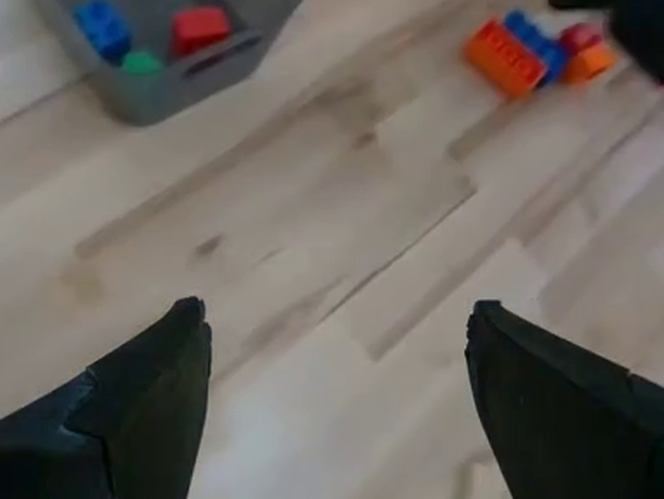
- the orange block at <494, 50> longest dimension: 6.5 cm
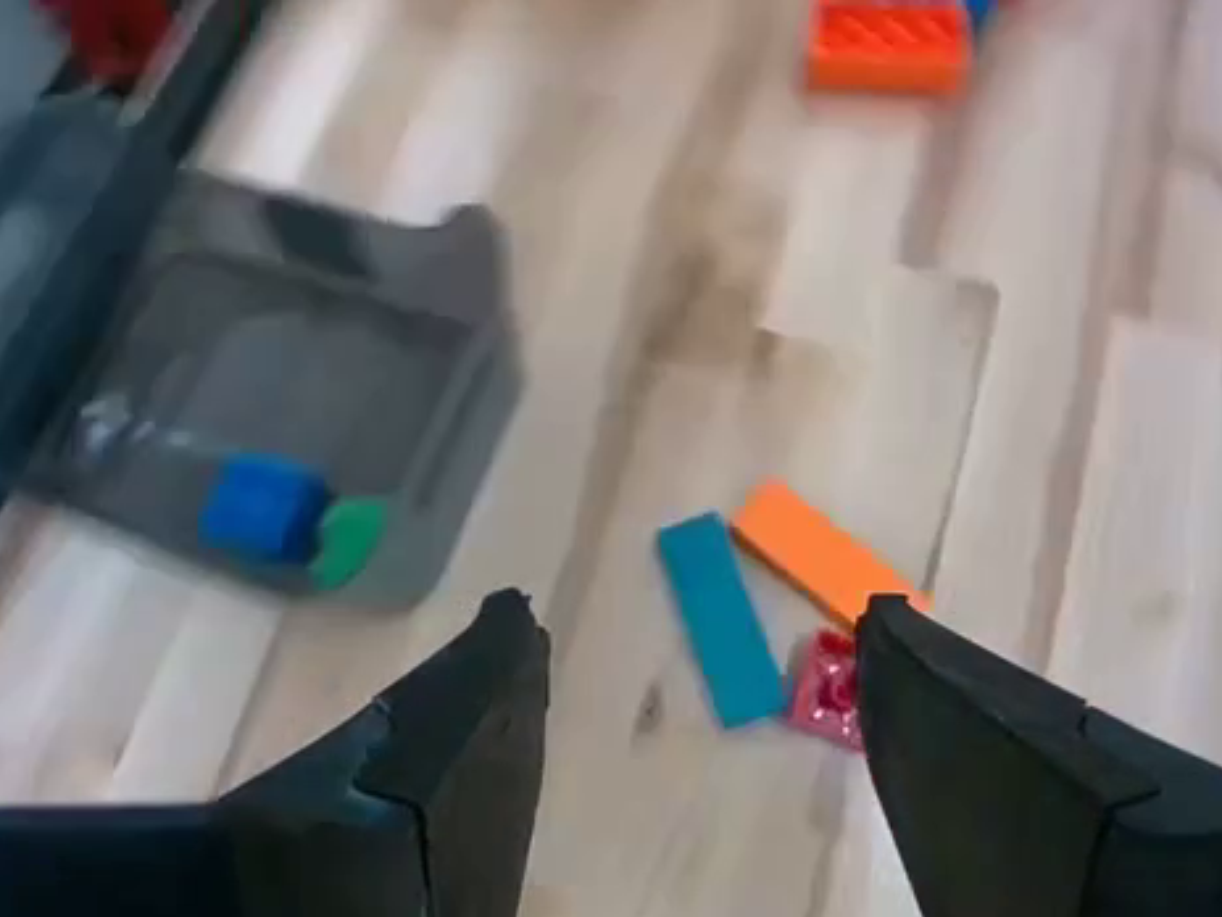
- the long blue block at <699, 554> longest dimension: 7.1 cm
